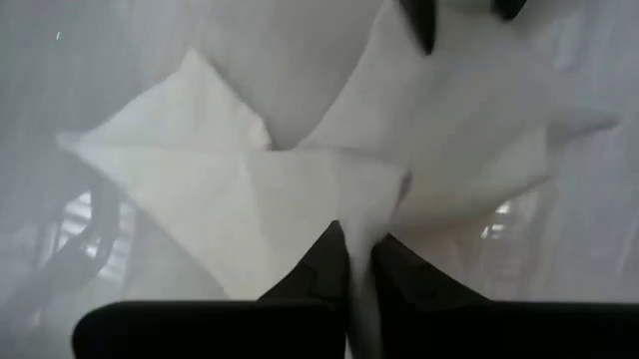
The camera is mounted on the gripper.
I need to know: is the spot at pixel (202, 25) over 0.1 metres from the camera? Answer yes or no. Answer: yes
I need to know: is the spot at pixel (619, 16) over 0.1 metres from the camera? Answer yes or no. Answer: yes
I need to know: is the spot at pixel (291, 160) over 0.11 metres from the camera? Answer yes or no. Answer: yes
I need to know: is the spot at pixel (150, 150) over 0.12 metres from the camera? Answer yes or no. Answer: yes
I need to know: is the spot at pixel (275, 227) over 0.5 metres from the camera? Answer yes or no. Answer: no
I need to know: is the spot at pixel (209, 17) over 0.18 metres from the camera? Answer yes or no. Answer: yes
